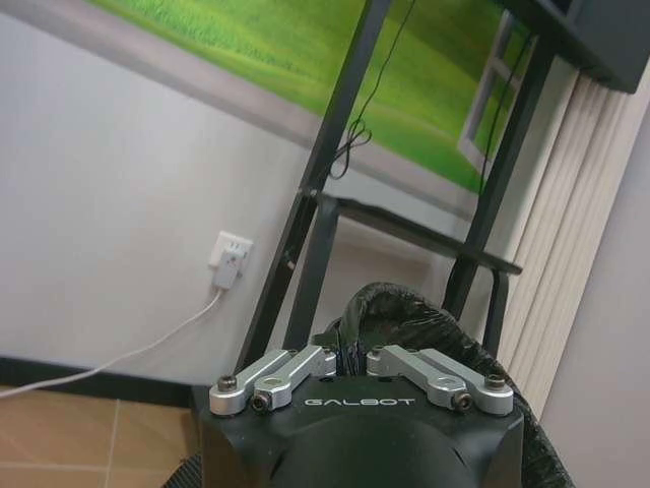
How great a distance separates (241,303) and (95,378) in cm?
35.0

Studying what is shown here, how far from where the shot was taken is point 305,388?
165 mm

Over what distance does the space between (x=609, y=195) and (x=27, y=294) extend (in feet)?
5.155

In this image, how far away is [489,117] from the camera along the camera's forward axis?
1186 mm

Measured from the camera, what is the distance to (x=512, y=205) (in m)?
1.157

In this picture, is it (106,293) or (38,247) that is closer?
(38,247)

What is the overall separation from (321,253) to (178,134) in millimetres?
420

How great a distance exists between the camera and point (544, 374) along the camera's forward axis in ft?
4.103

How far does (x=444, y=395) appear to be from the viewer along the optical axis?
0.471ft

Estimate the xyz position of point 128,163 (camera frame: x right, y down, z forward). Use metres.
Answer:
(-0.413, -0.182, 0.835)

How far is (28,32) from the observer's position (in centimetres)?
73.4

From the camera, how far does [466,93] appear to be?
1139 mm

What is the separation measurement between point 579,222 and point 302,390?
130.3 cm

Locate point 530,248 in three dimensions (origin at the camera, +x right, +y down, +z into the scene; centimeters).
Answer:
(58.3, -0.5, 113.9)

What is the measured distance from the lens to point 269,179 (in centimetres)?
95.9

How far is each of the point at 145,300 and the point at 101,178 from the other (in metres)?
0.277

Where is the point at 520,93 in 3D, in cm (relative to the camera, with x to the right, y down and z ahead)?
(53.4, -43.2, 109.3)

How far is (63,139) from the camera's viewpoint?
0.783 metres

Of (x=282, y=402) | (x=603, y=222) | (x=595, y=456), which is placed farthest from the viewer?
(x=603, y=222)

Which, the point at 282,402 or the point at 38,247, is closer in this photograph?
the point at 282,402

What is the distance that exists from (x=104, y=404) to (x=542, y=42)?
4.437 feet

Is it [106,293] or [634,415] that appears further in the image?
[634,415]

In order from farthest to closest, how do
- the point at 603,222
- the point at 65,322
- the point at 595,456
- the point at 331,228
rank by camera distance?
1. the point at 603,222
2. the point at 595,456
3. the point at 65,322
4. the point at 331,228
